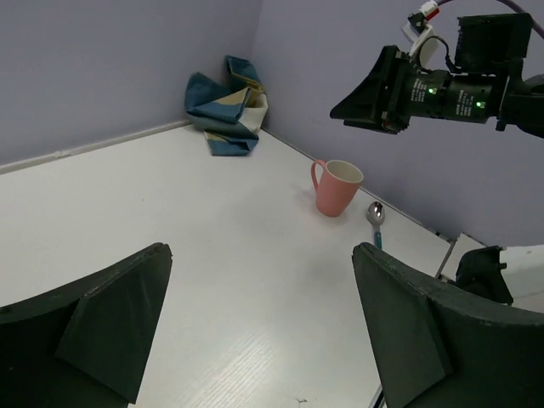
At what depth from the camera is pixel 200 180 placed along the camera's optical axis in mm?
712

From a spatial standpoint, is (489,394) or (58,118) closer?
(489,394)

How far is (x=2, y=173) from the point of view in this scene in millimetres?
594

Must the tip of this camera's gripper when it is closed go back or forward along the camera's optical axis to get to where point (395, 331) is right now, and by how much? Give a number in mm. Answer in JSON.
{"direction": "back", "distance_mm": 52}

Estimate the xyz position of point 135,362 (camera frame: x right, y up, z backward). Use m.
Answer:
(-0.047, -0.052, -0.111)

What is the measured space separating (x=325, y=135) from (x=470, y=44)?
55.7 cm

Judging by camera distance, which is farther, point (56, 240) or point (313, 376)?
point (56, 240)

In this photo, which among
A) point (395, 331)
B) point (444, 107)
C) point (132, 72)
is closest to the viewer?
point (395, 331)

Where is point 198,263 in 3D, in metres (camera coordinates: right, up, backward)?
(-0.123, -0.089, -0.540)

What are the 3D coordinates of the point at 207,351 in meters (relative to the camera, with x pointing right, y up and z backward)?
(-0.088, -0.188, -0.435)

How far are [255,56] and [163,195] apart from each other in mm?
549

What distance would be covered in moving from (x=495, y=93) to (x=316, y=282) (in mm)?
371

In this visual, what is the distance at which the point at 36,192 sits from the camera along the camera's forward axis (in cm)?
57.7

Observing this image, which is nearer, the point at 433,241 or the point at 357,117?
the point at 357,117

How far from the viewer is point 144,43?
0.695 metres

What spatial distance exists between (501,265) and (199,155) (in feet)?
2.066

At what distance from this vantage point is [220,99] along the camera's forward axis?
0.913 m

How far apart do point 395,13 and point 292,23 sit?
0.875ft

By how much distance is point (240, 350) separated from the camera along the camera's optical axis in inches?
17.62

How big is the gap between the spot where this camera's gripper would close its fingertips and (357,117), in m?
0.375

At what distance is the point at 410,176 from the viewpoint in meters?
0.823

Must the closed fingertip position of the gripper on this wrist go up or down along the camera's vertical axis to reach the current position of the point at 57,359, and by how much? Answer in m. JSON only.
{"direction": "down", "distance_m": 0.017}

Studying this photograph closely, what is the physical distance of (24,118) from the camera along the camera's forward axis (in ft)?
1.962

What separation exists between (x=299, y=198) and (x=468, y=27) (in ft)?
1.481

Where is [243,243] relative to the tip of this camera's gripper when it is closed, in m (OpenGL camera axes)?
(-0.050, -0.046, -0.449)

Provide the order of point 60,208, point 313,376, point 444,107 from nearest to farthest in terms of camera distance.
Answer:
point 444,107 < point 313,376 < point 60,208

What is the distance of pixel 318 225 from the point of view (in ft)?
2.266
